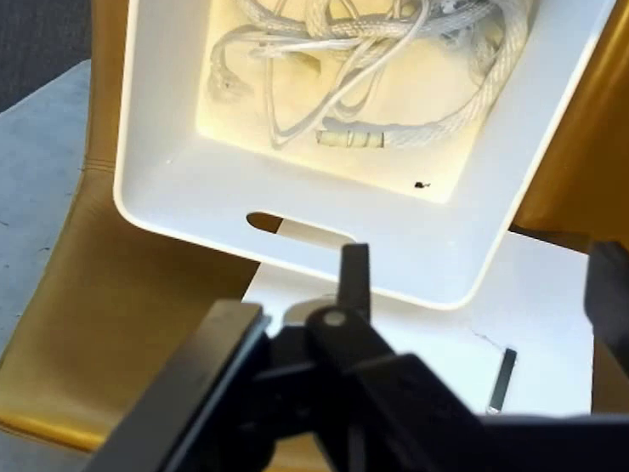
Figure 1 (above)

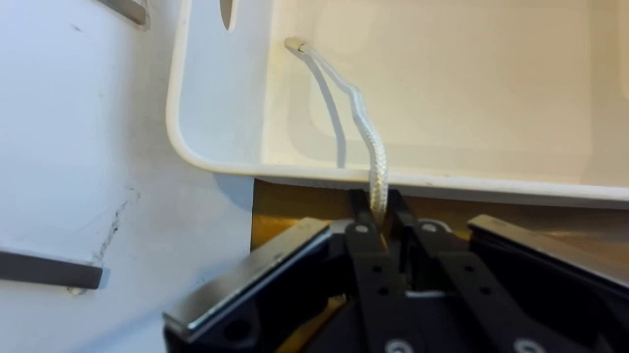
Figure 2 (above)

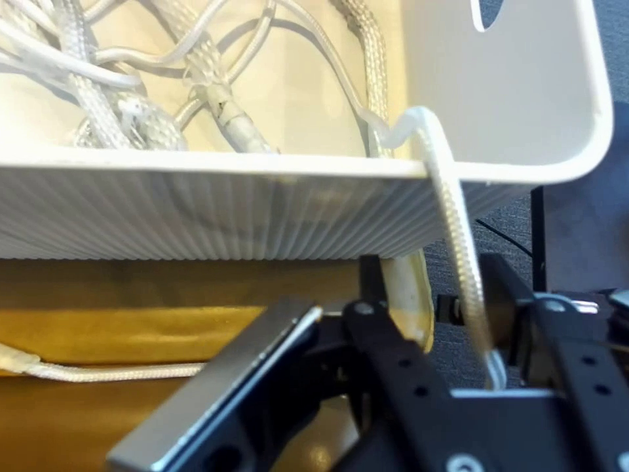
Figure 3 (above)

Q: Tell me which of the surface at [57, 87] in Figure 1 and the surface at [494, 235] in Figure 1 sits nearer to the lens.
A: The surface at [494, 235] in Figure 1, I think.
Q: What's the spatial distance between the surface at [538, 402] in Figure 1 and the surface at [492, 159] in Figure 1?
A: Roughly 206 mm.
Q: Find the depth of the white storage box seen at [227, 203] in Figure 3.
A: The white storage box seen at [227, 203] in Figure 3 sits about 167 mm away.
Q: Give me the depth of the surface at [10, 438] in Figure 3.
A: Approximately 266 mm.
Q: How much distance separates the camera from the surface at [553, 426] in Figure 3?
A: It's 84 mm away.
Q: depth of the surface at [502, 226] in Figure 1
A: The depth is 468 mm.
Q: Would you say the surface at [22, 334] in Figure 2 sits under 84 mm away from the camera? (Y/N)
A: N
